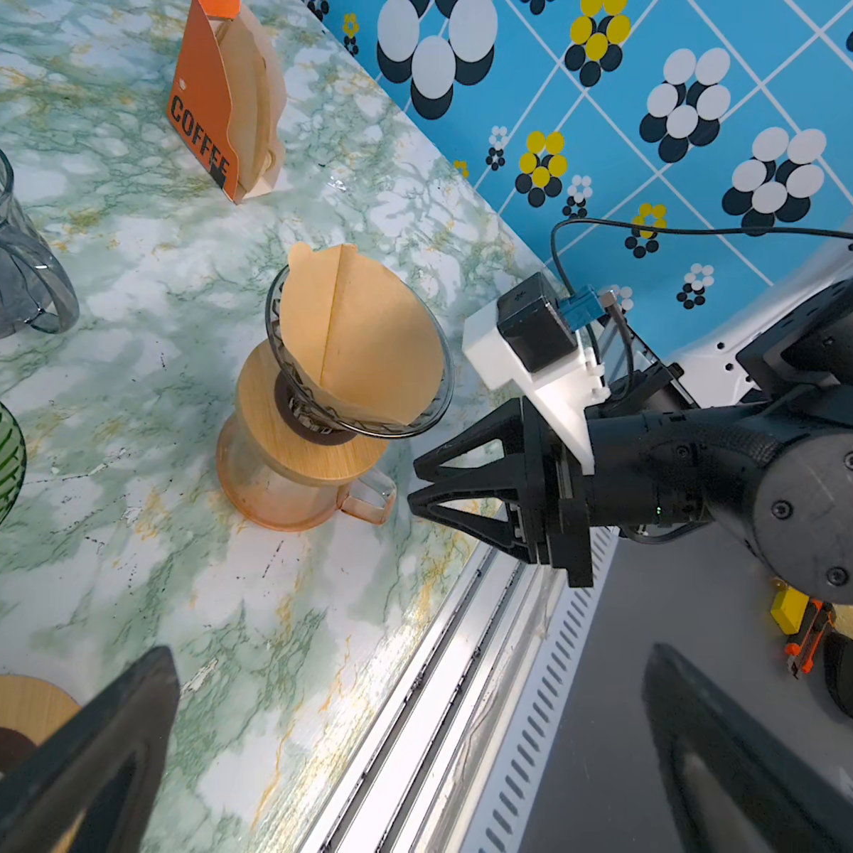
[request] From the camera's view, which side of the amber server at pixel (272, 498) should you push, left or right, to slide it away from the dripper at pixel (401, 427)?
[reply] Right.
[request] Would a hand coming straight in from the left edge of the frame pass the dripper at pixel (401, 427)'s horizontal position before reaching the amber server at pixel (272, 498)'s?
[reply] No.
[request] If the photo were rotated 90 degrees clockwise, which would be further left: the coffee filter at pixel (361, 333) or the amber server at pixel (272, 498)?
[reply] The amber server.
